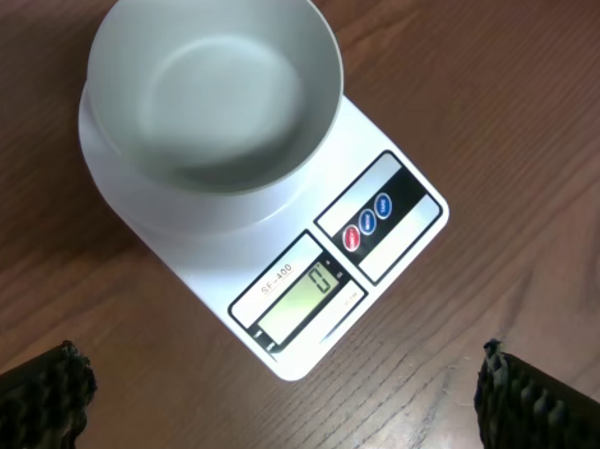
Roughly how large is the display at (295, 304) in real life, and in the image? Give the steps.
Physical span: about 5.1 cm
Endpoints: (267, 333), (329, 272)
Span in pixels = sqrt((329 - 267)^2 + (333 - 272)^2) = 87 px
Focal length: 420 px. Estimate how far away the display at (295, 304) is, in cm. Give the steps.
Depth = focal length * physical span / span in pixels = 420 * 5.1 / 87 = 24.6 cm
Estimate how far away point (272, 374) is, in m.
0.256
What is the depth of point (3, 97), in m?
0.270
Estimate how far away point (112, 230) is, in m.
0.262
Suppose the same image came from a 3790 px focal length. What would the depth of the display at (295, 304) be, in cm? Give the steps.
Depth = focal length * physical span / span in pixels = 3790 * 5.1 / 87 = 222.2 cm
